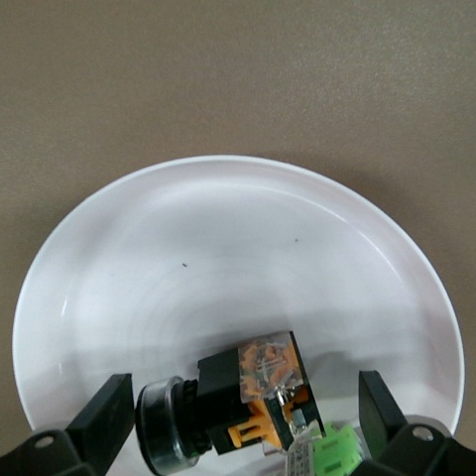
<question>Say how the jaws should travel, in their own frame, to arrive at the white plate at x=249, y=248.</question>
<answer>Right by 0.2 centimeters; up by 5.6 centimeters; forward by 0.3 centimeters</answer>
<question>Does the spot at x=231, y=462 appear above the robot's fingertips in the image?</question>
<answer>No</answer>
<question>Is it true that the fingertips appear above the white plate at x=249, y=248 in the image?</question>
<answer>No</answer>
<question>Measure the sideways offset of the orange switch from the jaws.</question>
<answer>Left by 0.1 centimeters</answer>
